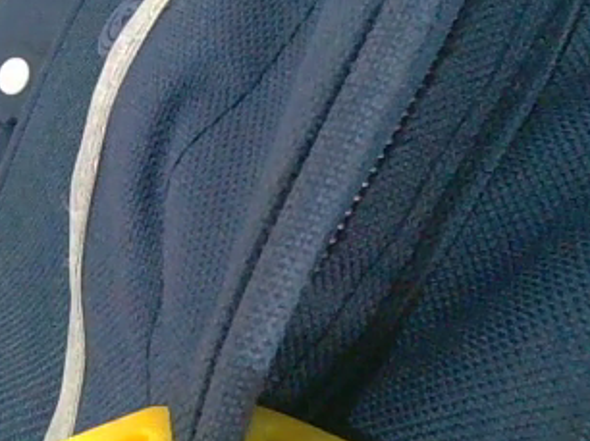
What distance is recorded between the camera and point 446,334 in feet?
0.28

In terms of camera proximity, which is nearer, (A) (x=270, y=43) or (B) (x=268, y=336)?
(B) (x=268, y=336)

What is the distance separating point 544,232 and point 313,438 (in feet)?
0.11

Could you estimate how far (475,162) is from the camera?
0.09 meters

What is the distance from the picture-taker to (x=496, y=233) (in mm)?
86

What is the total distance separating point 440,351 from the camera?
8.5 centimetres

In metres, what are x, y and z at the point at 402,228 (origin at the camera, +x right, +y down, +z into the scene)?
(0.011, 0.001, 0.084)

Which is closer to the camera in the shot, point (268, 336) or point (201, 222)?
point (268, 336)

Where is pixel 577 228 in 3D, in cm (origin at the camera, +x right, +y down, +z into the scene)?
(3.0, 0.1, 8.4)

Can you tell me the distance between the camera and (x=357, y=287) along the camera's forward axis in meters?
0.09

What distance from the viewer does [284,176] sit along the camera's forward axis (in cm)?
7.5

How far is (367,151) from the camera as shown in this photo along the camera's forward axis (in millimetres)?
74

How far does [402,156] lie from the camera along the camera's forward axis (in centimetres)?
8.2

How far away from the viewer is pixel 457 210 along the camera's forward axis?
8.6cm

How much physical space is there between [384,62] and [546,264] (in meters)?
0.03

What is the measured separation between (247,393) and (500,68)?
45 millimetres

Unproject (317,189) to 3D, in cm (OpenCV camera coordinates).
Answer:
(0.2, -0.3, 7.3)

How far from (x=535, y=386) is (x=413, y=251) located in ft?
0.06

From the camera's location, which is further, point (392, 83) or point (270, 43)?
point (270, 43)
